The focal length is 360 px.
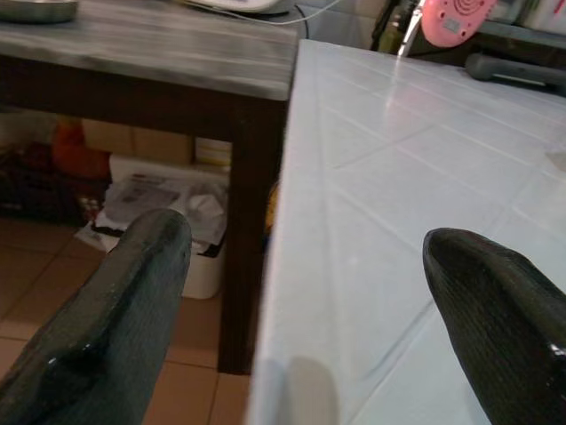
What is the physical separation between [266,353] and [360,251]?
86mm

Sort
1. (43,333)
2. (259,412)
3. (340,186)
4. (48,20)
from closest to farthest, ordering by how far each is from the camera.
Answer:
(43,333)
(259,412)
(340,186)
(48,20)

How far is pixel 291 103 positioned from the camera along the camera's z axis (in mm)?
393

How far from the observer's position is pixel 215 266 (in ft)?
3.04

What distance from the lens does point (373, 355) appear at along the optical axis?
152mm

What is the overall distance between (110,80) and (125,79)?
0.02 meters

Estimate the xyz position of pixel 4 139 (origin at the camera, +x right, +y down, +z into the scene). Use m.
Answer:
(-0.827, -0.218, 1.070)

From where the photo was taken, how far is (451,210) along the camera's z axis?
0.26m

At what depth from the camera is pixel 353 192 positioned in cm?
25.7

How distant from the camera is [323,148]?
307mm

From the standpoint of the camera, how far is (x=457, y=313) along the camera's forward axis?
0.08 m

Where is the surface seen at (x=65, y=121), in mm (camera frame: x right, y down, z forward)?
(-627, -263, 1036)

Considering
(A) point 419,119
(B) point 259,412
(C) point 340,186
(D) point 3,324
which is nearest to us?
(B) point 259,412

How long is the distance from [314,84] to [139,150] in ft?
2.35

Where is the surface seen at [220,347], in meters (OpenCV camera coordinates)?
(-0.140, 0.305, 0.813)

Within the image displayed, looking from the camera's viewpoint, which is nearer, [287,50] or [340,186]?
[340,186]

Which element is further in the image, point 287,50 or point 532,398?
point 287,50

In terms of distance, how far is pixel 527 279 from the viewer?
0.07 metres

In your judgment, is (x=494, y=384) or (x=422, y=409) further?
(x=422, y=409)

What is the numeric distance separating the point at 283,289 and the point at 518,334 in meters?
0.12

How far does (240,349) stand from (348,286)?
700mm

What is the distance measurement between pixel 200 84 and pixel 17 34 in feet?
0.77

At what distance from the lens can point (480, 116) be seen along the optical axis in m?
0.46
